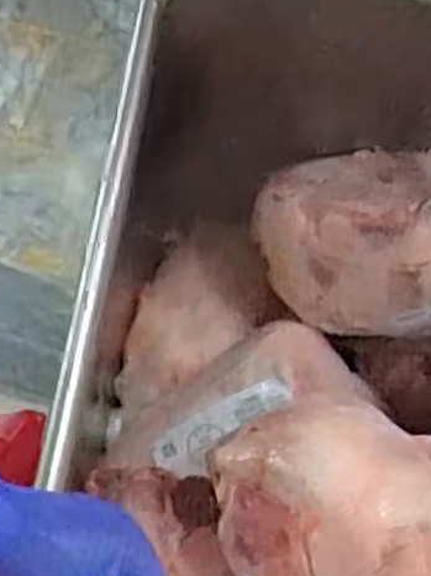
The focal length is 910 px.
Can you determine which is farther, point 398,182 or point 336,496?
point 398,182

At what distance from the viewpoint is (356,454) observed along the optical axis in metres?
0.631

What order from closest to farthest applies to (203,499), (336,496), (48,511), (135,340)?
(48,511) < (336,496) < (203,499) < (135,340)

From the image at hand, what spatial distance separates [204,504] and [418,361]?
366mm

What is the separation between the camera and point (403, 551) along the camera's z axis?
1.913 ft

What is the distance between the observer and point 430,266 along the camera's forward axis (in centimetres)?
86.9

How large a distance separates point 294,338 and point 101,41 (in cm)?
73.0

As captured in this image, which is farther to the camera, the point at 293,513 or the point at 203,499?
the point at 203,499

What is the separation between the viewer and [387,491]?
620 mm

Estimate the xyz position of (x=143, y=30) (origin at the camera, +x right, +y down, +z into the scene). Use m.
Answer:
(-0.055, -0.197, 0.725)

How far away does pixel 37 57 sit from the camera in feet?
4.940

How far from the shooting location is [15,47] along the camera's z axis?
1.521 metres

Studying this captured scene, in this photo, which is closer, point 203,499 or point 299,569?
point 299,569

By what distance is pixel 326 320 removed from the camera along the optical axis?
959 millimetres

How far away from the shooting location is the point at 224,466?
0.670m

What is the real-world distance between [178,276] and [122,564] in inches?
23.60

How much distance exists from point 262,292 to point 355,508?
1.466 ft

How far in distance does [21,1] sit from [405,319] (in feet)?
3.084

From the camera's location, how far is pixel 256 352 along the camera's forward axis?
938 mm

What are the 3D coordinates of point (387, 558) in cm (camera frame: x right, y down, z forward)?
(11.1, 17.4, 57.5)

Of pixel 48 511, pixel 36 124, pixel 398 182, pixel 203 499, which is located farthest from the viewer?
pixel 36 124

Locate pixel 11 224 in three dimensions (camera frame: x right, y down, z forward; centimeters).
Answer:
(-31.5, -9.7, 142.0)

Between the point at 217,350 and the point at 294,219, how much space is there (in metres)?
0.179
